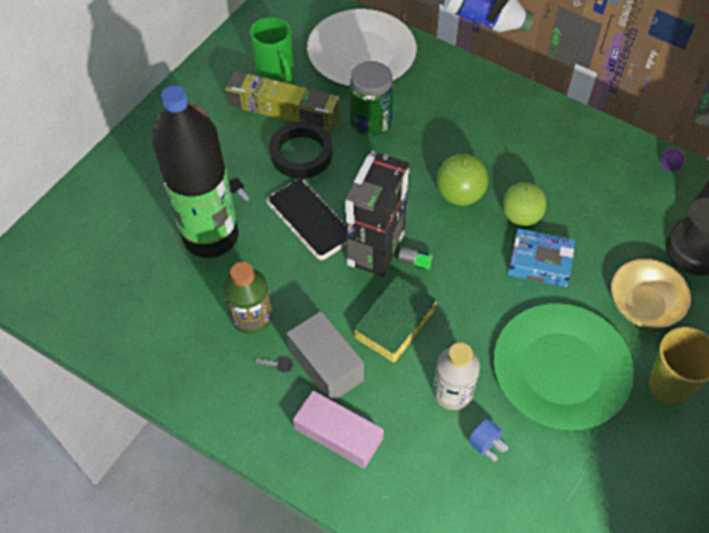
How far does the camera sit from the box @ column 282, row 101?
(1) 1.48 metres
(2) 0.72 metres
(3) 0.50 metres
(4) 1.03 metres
(1) 1.48 metres
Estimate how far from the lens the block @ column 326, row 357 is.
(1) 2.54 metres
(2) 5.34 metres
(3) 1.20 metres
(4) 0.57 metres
(3) 1.20 metres
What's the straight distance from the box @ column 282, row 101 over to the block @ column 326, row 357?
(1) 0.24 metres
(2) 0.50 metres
(2) 0.50 metres
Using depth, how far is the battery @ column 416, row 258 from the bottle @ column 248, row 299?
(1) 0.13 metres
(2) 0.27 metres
(2) 0.27 metres
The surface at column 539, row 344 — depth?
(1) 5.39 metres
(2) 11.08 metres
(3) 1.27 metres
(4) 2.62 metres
(3) 1.27 metres
